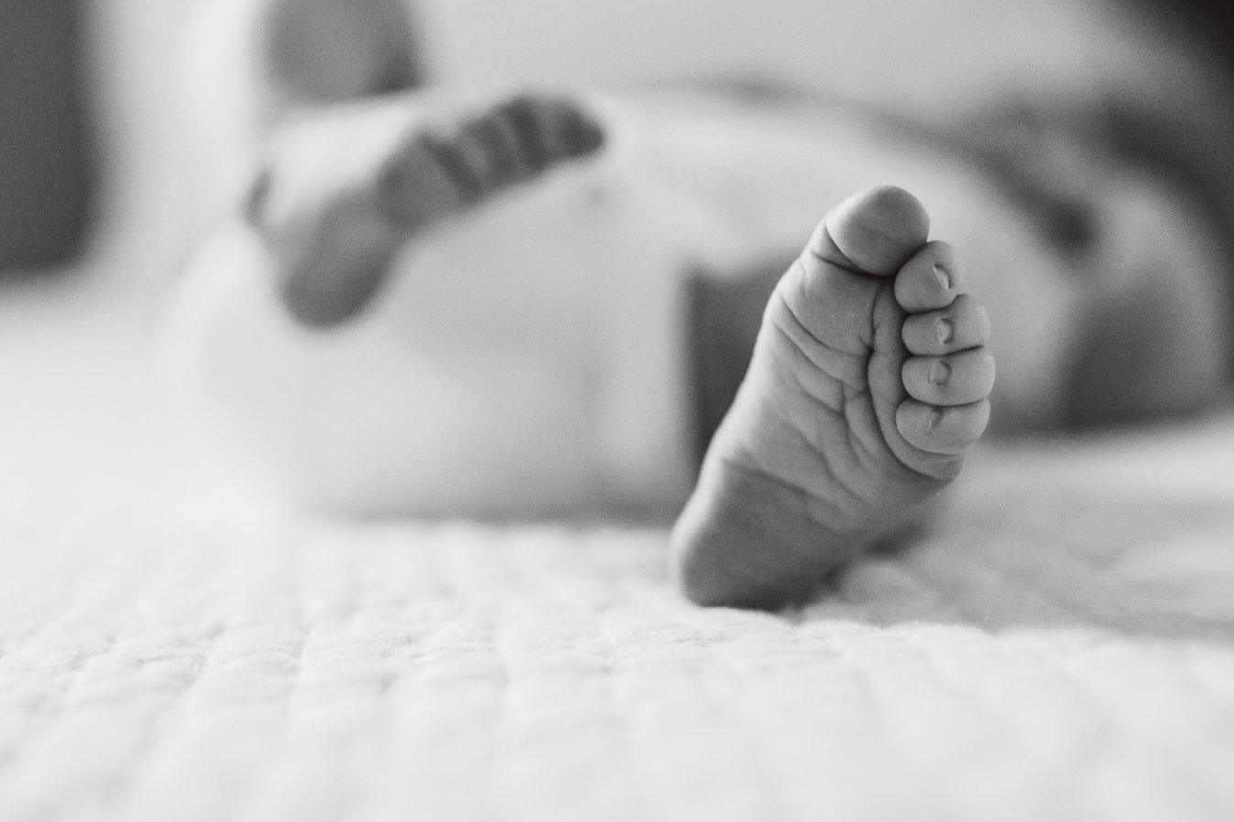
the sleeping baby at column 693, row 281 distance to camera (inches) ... 15.7
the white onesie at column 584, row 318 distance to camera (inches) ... 16.1
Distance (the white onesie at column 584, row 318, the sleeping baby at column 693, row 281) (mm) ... 24
